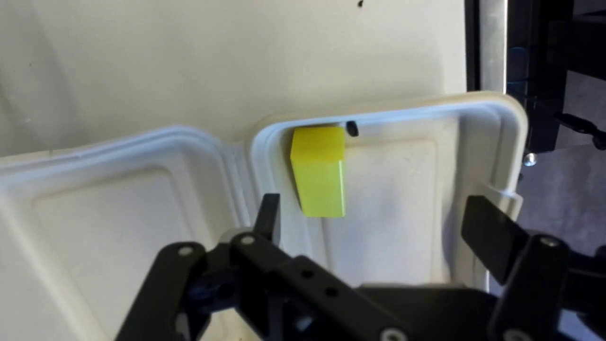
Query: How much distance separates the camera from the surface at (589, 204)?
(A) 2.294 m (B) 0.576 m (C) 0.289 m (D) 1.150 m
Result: D
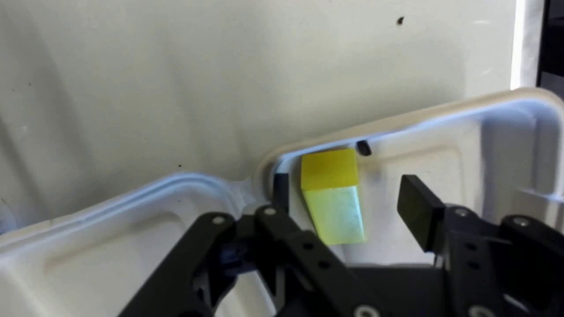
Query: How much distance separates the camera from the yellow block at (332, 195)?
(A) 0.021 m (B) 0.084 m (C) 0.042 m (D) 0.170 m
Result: D
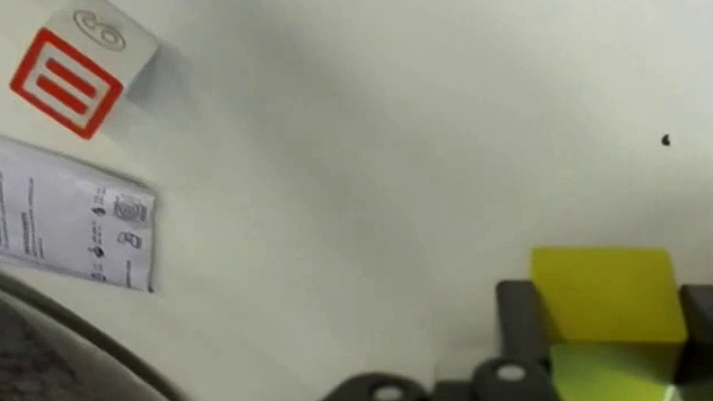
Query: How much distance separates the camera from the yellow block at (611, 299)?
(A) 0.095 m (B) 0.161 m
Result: B
